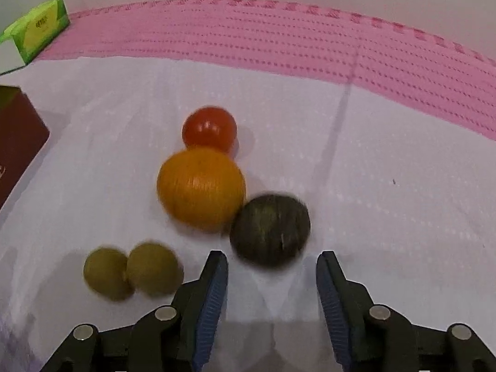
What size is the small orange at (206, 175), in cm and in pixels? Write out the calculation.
True size ≈ 3.6 cm
Endpoints: (183, 222), (219, 151)
Size in pixels = √((219 − 183)² + (222 − 151)²) = 80 px
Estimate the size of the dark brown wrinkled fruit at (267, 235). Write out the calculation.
True size ≈ 3.1 cm
Endpoints: (256, 263), (285, 195)
Size in pixels = √((285 − 256)² + (263 − 195)²) = 74 px
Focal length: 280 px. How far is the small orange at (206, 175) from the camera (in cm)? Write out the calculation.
Depth = focal length × true size ÷ size in pixels = 280 × 3.6 ÷ 80 = 12.6 cm
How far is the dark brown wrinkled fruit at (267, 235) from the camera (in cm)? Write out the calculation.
Depth = focal length × true size ÷ size in pixels = 280 × 3.1 ÷ 74 = 11.7 cm
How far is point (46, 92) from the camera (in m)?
0.222
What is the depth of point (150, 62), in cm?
22.9
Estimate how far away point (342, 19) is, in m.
0.271
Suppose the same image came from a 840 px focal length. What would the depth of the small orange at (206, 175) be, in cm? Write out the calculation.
Depth = focal length × true size ÷ size in pixels = 840 × 3.6 ÷ 80 = 37.8 cm
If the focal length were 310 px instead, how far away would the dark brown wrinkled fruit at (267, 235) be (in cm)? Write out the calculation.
Depth = focal length × true size ÷ size in pixels = 310 × 3.1 ÷ 74 = 13.0 cm
